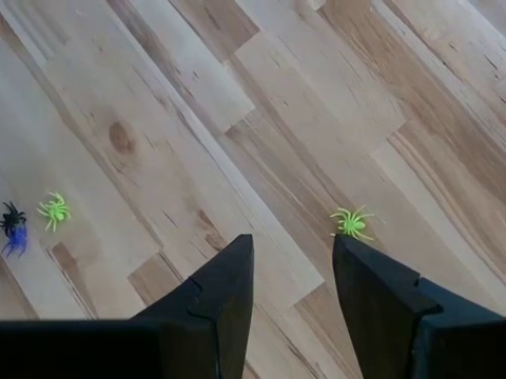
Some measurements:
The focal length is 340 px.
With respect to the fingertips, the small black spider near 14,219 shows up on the left side of the frame.
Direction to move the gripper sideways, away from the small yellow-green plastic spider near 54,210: right.
